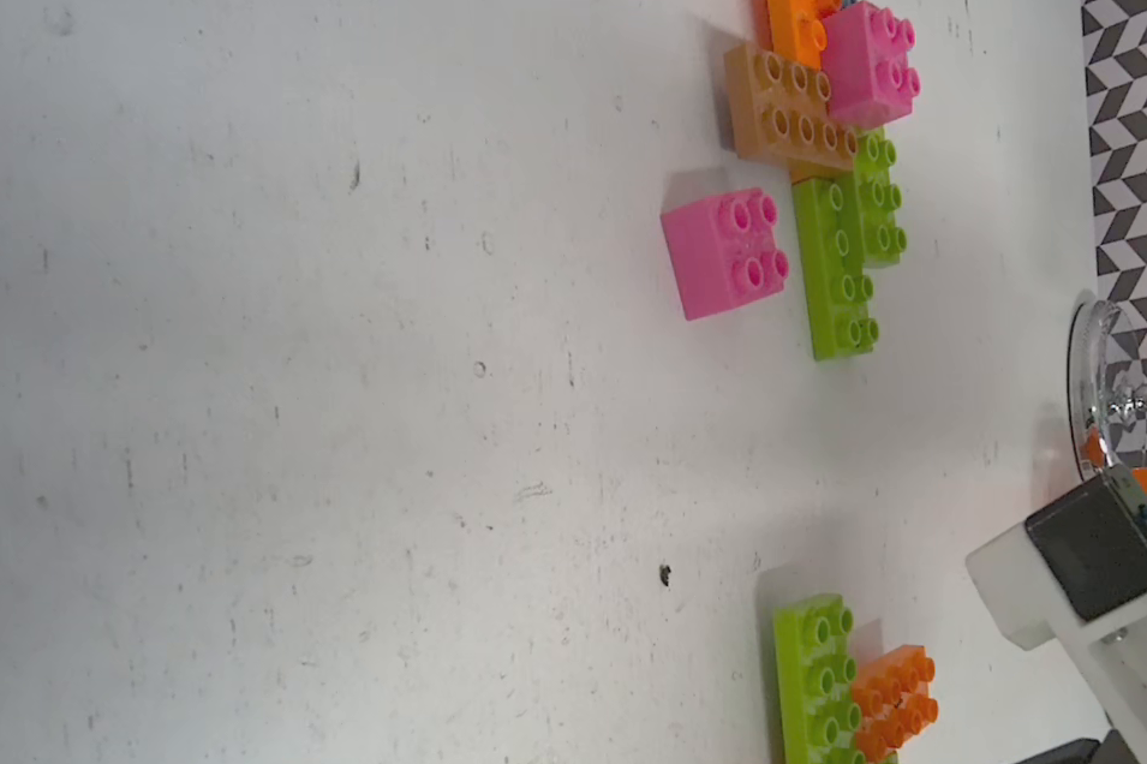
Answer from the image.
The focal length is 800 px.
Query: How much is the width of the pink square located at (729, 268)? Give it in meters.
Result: About 0.035 m.
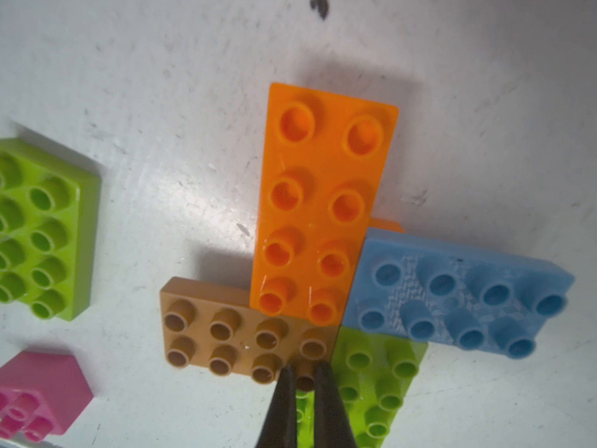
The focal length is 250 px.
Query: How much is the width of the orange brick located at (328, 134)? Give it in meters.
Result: About 0.031 m.
